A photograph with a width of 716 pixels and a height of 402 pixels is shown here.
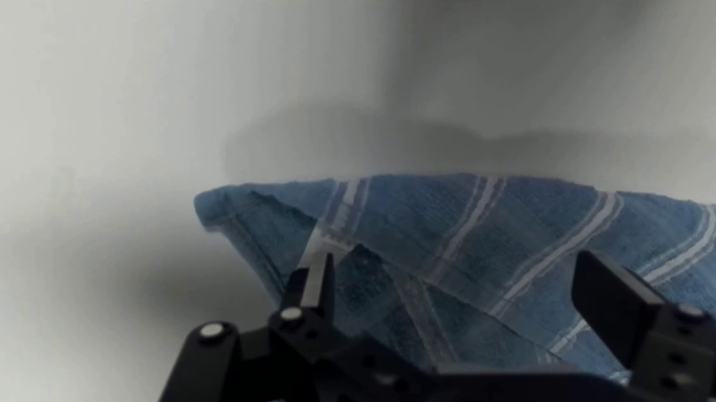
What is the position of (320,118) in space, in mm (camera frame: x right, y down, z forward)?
(-16, -34, 184)

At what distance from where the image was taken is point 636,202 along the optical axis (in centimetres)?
22.4

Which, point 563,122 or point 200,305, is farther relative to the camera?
point 563,122

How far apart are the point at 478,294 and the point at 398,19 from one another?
0.14 meters

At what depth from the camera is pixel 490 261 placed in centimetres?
22.2

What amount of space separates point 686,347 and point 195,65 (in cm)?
17.0

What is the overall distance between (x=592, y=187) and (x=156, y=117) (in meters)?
0.22

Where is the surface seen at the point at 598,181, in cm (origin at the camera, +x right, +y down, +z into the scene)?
(13.1, -1.1, 23.8)

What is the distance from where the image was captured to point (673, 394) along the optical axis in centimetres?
7.8

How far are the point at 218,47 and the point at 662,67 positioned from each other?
22.0cm

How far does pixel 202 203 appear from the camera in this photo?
166 millimetres

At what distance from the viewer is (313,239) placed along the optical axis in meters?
0.19

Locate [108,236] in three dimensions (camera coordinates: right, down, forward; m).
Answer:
(-0.097, 0.014, 0.172)

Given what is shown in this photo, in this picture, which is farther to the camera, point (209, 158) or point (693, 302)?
point (693, 302)

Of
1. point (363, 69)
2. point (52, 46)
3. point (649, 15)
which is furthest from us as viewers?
point (649, 15)

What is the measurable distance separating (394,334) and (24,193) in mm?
169

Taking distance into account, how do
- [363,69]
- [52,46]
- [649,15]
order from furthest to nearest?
[649,15], [363,69], [52,46]

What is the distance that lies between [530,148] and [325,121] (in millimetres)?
105

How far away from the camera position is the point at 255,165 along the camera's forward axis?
7.15 inches

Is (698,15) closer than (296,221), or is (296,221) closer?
(296,221)

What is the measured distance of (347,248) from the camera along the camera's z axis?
192 mm

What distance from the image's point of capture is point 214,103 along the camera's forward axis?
17.1 cm

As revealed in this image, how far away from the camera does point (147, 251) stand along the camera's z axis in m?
0.18
